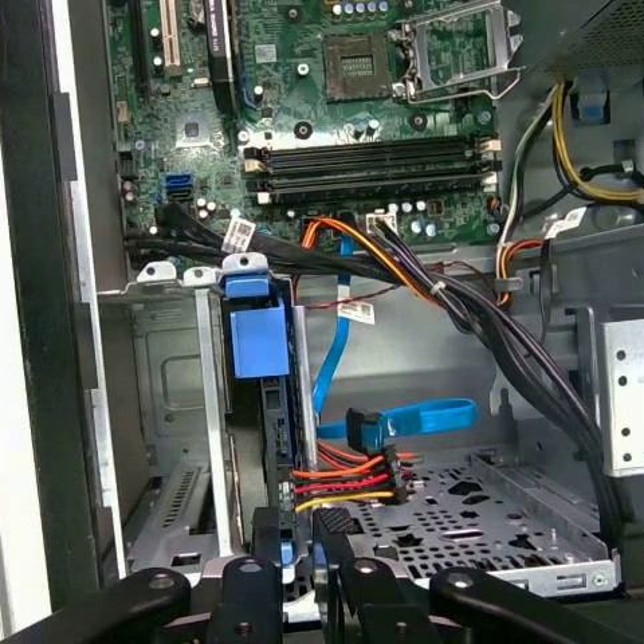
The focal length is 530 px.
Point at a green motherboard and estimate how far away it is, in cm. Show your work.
Position in the image: (310, 134)
Endpoints: (117, 122), (495, 122)
Span in the image = 495 - 117 = 378 px
Physical span: about 24.6 cm
Distance = focal length * physical span / span in the image = 530 * 24.6 / 378 = 34.5 cm
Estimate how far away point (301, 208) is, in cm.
34.1
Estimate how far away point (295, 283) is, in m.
0.296
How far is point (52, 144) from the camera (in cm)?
18.8
